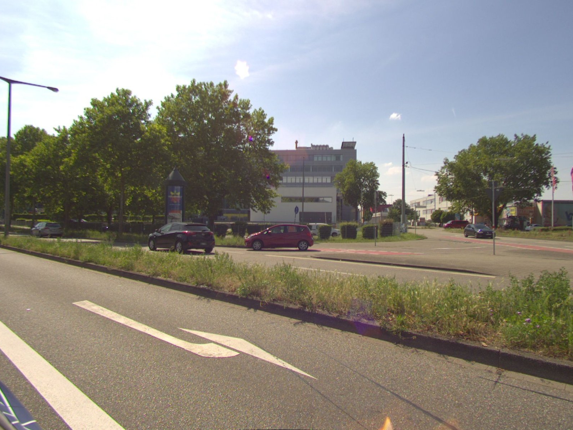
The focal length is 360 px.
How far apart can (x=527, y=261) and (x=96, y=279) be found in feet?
51.8

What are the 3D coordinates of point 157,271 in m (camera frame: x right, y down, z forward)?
(-3.02, 1.30, 8.35)

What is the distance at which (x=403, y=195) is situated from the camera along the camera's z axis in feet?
120

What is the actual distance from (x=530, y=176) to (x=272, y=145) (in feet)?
210

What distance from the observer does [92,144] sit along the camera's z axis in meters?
28.8

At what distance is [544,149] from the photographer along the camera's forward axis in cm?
7611

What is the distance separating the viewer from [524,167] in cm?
7460

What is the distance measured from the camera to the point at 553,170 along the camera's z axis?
65522 mm

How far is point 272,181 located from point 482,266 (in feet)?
87.4

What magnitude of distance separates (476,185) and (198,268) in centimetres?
8526

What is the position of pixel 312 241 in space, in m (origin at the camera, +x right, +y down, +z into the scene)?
(1.48, 1.46, 20.25)

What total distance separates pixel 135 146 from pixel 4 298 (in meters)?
24.2

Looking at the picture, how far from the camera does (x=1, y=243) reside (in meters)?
18.4

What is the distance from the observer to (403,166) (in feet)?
120

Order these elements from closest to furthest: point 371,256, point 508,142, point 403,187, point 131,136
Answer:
point 371,256 < point 131,136 < point 403,187 < point 508,142

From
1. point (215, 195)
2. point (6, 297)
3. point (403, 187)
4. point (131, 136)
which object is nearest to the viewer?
point (6, 297)

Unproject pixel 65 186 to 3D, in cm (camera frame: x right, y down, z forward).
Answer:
(-2421, -301, 3885)

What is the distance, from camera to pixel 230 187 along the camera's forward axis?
33832 mm

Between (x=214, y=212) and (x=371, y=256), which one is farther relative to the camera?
(x=214, y=212)

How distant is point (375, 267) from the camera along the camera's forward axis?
12.8 metres

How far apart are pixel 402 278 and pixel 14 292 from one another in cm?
898

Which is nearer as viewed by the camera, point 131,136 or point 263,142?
point 131,136
